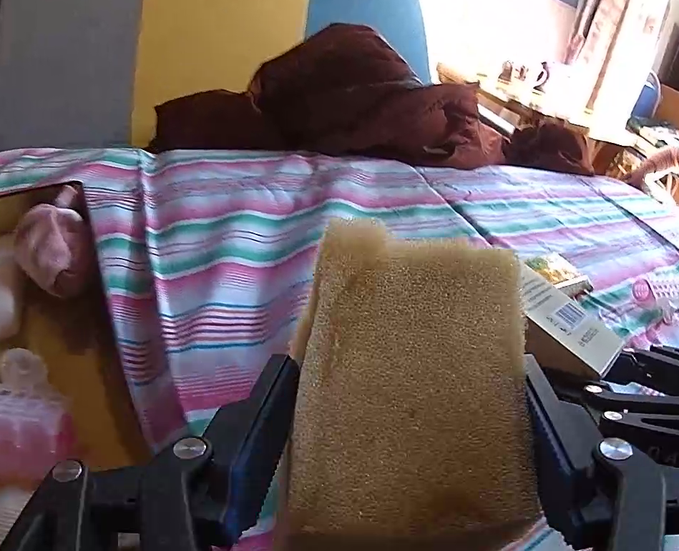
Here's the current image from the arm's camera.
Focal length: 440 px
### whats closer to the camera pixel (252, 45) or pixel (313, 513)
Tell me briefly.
Pixel (313, 513) is in front.

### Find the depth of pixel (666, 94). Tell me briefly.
Pixel (666, 94) sits about 1689 mm away.

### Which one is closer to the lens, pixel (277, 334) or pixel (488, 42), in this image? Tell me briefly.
Pixel (277, 334) is in front.

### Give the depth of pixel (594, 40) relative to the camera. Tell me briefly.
1352 mm, roughly.

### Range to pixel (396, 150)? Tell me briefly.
About 521 mm from the camera.

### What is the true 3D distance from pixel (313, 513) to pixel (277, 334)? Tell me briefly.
That's roughly 183 mm.

